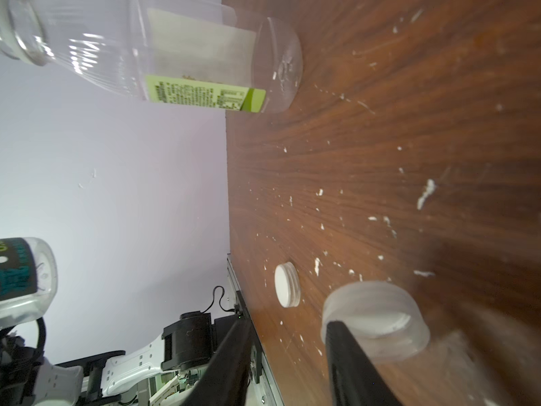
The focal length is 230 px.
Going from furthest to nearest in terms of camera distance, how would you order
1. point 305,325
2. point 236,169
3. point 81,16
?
point 236,169 > point 305,325 > point 81,16

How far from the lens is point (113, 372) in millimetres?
462

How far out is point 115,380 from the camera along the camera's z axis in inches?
17.83

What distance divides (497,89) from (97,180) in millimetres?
724

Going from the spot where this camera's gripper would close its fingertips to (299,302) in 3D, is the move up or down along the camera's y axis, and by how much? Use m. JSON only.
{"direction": "down", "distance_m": 0.039}

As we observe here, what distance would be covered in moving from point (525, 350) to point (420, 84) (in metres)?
0.09

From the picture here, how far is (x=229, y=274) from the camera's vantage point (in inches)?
27.57

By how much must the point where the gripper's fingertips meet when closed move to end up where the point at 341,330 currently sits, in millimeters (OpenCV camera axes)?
(22, -7, -11)

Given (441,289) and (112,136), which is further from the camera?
(112,136)

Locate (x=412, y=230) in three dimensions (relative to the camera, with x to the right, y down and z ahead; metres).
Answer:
(0.063, 0.012, 0.099)

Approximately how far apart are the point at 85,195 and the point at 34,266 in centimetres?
46.8

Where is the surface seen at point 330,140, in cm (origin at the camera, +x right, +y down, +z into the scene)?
(4.1, -3.9, 15.4)

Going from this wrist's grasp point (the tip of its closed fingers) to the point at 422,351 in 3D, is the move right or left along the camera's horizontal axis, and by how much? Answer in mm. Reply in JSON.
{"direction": "right", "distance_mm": 63}

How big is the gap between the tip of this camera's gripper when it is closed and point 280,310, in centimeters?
19.5

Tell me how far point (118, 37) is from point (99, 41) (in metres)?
0.01

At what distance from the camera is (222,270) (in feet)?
2.38

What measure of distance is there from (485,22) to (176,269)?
2.420 ft

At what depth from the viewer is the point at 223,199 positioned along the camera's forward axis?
27.30 inches

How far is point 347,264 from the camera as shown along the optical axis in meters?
0.14

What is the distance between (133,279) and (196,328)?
32.1cm

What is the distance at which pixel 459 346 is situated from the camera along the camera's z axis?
0.271 ft

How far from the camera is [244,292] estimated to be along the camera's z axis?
0.49 m

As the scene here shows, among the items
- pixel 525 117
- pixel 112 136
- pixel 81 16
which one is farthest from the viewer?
pixel 112 136

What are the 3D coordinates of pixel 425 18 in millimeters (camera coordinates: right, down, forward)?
(60, -67, 87)

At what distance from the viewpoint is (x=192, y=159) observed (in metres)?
0.65

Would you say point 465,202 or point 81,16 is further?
point 81,16
